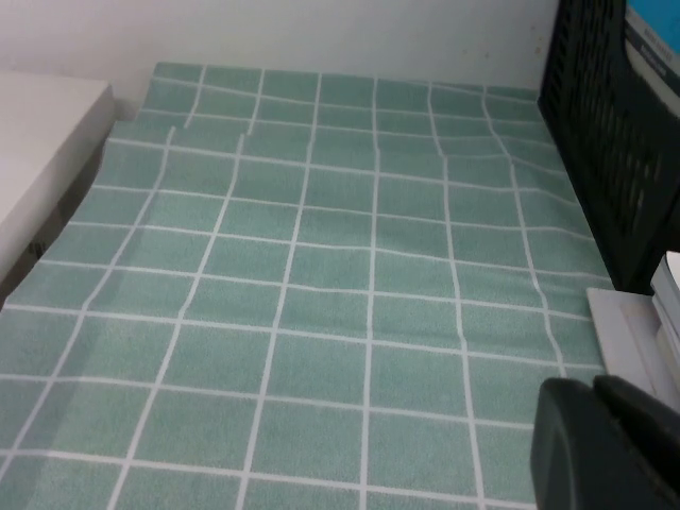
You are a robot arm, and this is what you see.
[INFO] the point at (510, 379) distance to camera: 33.8cm
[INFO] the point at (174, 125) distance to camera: 54.5cm
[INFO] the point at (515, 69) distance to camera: 62.8cm
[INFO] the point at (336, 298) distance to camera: 38.1cm
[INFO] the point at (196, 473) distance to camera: 28.4cm
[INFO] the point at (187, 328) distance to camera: 34.9cm
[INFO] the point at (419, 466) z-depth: 29.4cm
